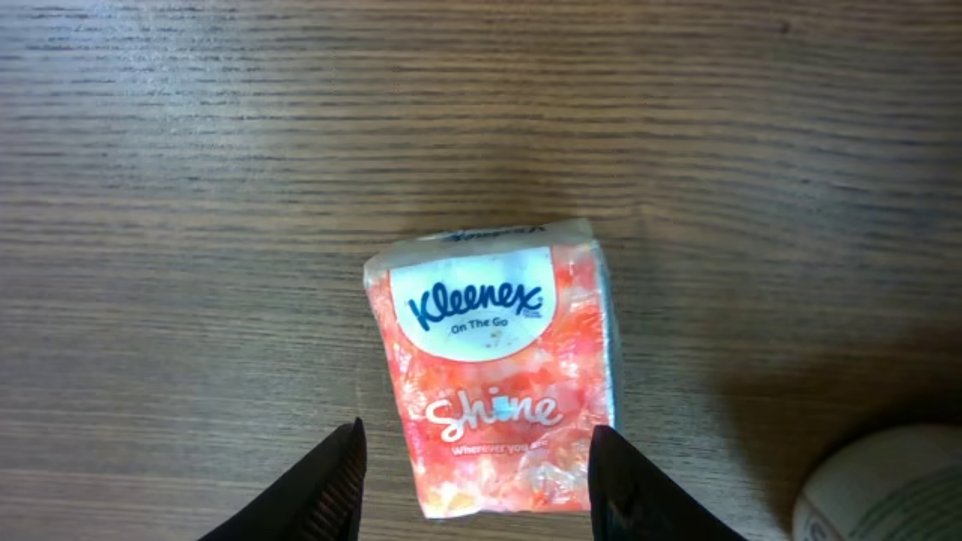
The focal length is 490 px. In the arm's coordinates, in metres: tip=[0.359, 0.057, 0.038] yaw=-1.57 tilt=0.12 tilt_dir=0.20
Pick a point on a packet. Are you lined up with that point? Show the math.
Packet: pixel (489, 298)
Where the gripper would land: (477, 394)
Gap right in the picture: about 0.002 m
Gap up in the picture: about 0.024 m
Picture right, in the arm's axes = (cos(yaw), sin(yaw)) = (cos(-1.57), sin(-1.57)) = (0.001, -1.000)
Picture up, in the arm's axes = (-sin(yaw), cos(yaw)) = (1.000, 0.001)
Move = gap right * picture right + gap up * picture up = 0.002 * (0.001, -1.000) + 0.024 * (1.000, 0.001) = (0.024, -0.002) m
Goal = tip + move = (0.359, 0.057) + (0.024, -0.002) = (0.383, 0.055) m
Length of the move = sqrt(0.024^2 + (-0.002)^2) = 0.024 m
Lined up (within 0.02 m)? 0.024 >= 0.02, so no
